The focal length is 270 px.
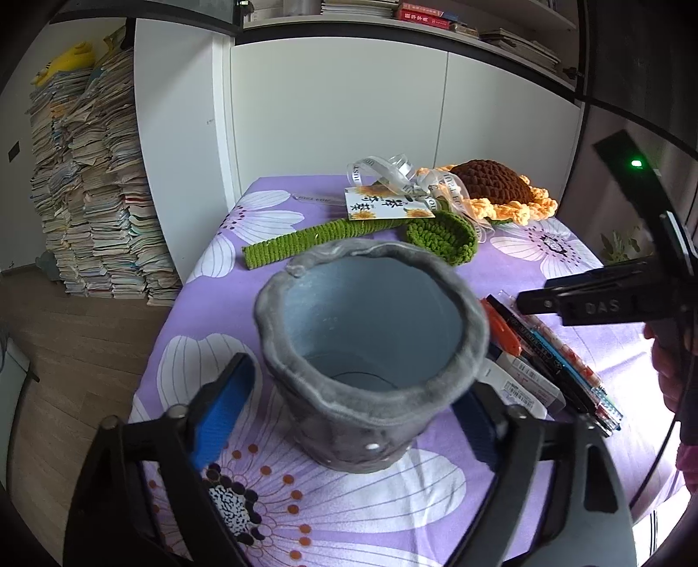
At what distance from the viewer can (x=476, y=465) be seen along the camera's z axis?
11.6 cm

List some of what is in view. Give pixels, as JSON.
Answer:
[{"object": "grey felt pen holder", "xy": [371, 349]}]

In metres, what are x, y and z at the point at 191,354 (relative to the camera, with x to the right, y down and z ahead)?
(-0.114, 0.050, 0.163)

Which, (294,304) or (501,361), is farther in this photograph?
(501,361)

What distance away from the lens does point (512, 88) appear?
0.473 metres

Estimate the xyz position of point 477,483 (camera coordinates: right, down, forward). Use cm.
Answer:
(7.2, 11.2, 10.8)

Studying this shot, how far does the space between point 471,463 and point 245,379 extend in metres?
0.131

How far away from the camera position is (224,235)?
0.281 m

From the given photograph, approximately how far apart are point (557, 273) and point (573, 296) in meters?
0.214

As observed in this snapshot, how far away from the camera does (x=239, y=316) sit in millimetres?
195

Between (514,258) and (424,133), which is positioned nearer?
(514,258)

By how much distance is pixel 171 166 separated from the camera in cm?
50.5

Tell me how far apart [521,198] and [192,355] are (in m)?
0.388

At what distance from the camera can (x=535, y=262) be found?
11.03 inches

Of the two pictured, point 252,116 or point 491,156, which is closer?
point 252,116

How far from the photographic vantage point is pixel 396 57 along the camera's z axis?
17.41 inches

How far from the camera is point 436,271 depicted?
3.61 inches

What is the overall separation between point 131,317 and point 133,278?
15.7cm
